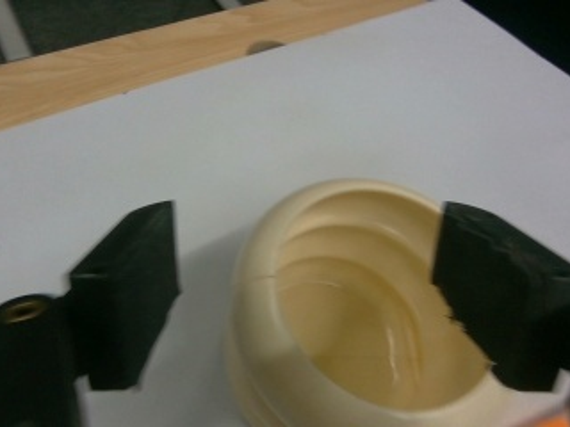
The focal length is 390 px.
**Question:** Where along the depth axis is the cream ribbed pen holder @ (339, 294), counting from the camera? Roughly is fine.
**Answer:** around 23 centimeters

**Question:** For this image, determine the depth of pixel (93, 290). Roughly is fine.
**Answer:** around 7 centimeters

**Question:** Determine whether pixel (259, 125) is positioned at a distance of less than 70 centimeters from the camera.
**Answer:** yes

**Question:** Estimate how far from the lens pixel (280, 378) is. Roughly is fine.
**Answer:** around 11 centimeters

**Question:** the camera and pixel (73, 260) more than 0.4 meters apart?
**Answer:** no

